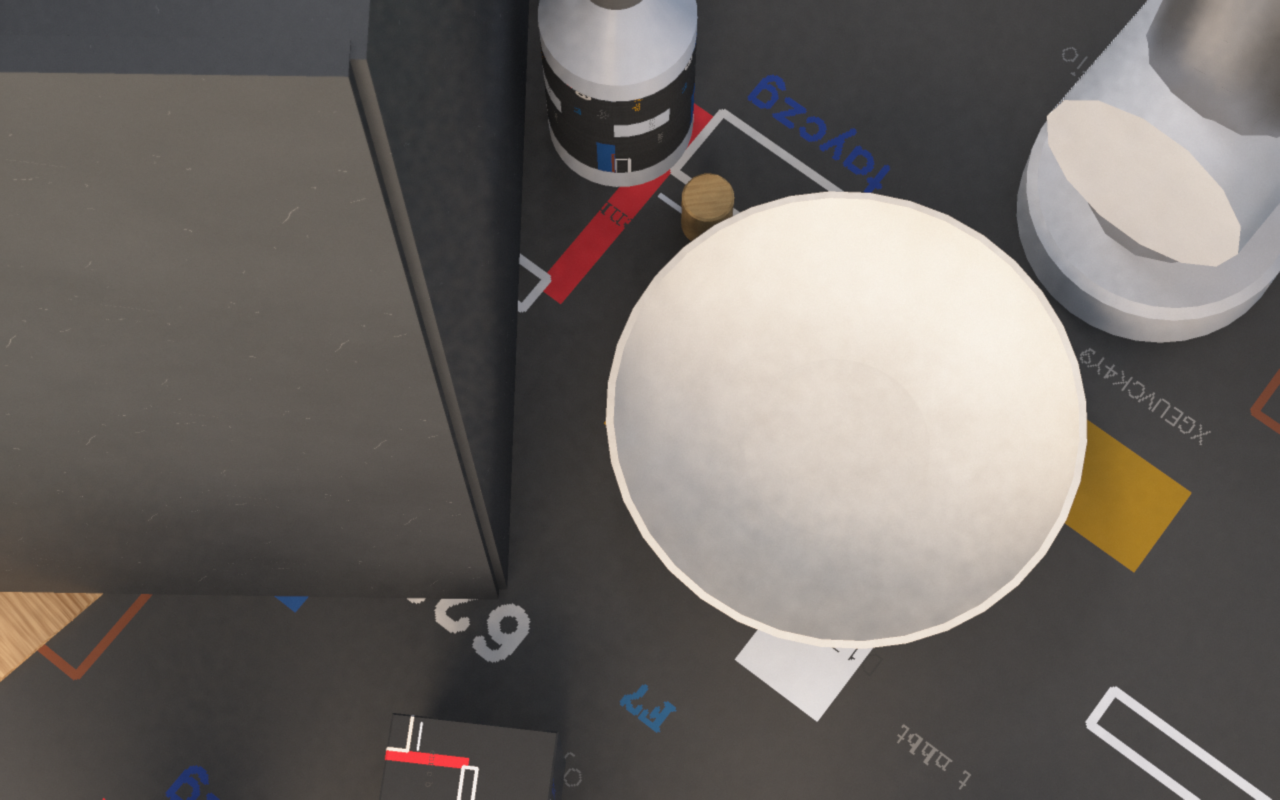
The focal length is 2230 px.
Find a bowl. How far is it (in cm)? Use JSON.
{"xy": [846, 420], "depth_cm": 94.5}
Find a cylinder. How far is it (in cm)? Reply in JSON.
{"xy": [705, 204], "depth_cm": 95.0}
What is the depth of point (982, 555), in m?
0.91
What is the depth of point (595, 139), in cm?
94.2
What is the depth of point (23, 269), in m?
0.58
